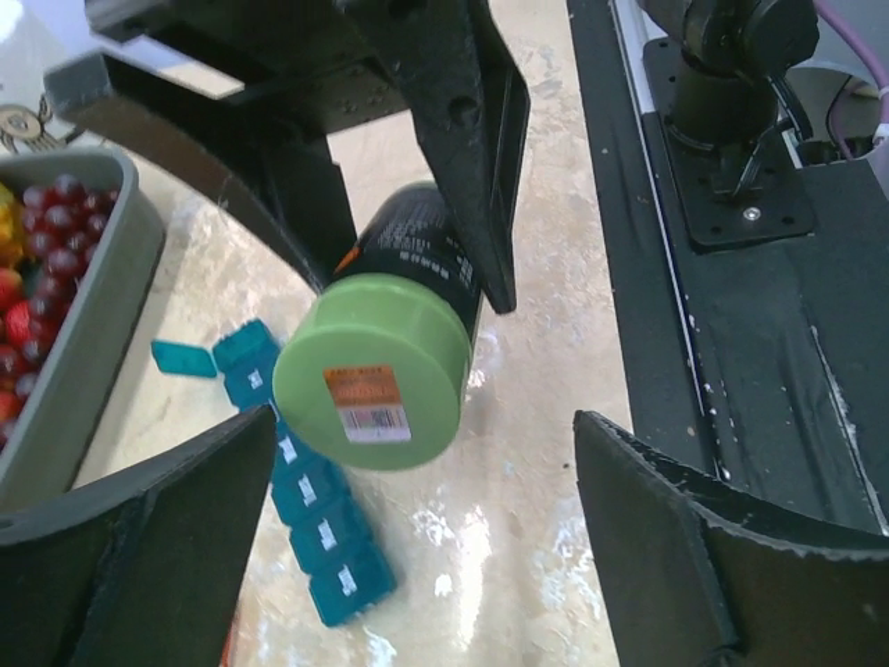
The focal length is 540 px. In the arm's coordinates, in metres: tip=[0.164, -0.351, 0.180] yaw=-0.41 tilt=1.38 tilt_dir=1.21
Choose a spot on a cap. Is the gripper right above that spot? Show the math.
Cap: at (372, 382)
Where the gripper would land: (423, 427)
Error right in the picture: about -0.006 m
Error up in the picture: about 0.005 m
Picture right, in the arm's axes = (cos(yaw), sin(yaw)) = (cos(-0.41), sin(-0.41)) = (0.917, -0.399)
Picture up, in the arm's axes = (-sin(yaw), cos(yaw)) = (0.399, 0.917)
Move = error right * picture right + error up * picture up = -0.006 * (0.917, -0.399) + 0.005 * (0.399, 0.917) = (-0.004, 0.007) m
New position = tip + move = (0.164, -0.351) + (-0.004, 0.007) = (0.160, -0.344) m
Distance to move = sqrt((-0.004)^2 + 0.007^2) = 0.008 m
Lined up (within 0.02 m)? 0.008 < 0.02, so yes
